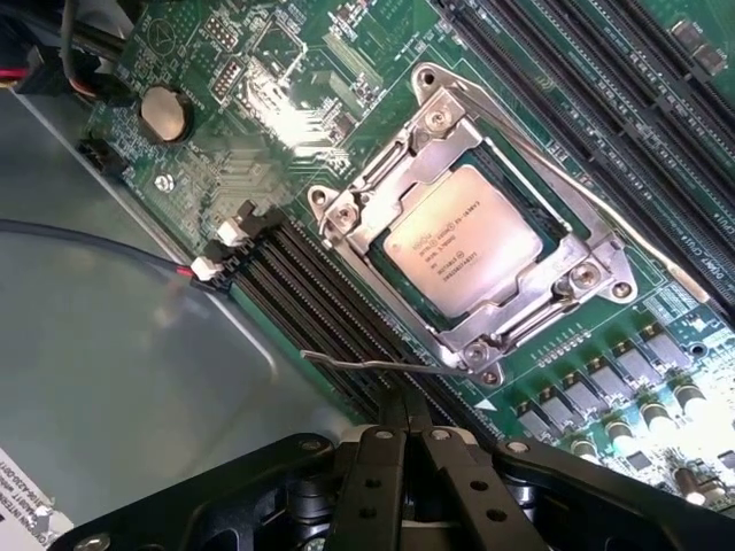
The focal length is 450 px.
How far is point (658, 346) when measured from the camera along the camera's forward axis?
145mm

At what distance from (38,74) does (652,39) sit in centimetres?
19.6

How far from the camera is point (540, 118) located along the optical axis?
139 mm

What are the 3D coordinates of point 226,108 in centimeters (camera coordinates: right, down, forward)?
(-5.4, -6.6, 17.2)

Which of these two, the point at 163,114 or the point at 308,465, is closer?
the point at 308,465

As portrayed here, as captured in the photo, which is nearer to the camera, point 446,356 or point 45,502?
point 45,502

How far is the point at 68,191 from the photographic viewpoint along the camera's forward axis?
0.178m

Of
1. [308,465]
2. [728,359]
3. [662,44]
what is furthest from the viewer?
[728,359]

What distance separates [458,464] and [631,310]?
0.096 m

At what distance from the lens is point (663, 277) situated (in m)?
0.145

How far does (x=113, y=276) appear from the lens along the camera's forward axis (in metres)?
0.167

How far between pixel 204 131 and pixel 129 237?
54 millimetres

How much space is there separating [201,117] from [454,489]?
161mm

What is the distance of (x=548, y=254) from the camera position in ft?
0.485

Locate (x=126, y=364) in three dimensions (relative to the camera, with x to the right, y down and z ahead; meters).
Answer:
(-0.080, 0.028, 0.149)

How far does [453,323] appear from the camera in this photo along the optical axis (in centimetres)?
16.7

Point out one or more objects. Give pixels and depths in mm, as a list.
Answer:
- motherboard (288, 127): 167 mm
- cpu (462, 240): 153 mm

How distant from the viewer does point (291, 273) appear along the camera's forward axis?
0.183m
